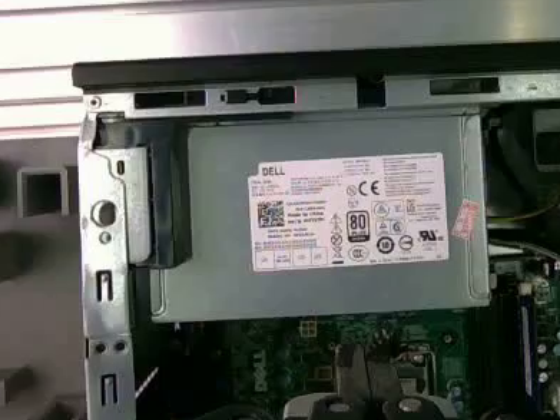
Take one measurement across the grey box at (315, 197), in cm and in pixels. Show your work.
Physical span ≈ 7.7 cm
Edges: (311, 118), (321, 314)
Span in pixels = √((321 - 311)² + (314 - 118)²) = 196 px
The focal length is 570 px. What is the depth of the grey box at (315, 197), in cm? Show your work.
Depth = focal length × physical span / span in pixels = 570 × 7.7 / 196 = 22.4 cm
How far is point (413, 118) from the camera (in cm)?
22.3
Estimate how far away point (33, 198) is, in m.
0.338
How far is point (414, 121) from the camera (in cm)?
22.3
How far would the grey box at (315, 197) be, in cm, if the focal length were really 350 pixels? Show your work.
Depth = focal length × physical span / span in pixels = 350 × 7.7 / 196 = 13.8 cm
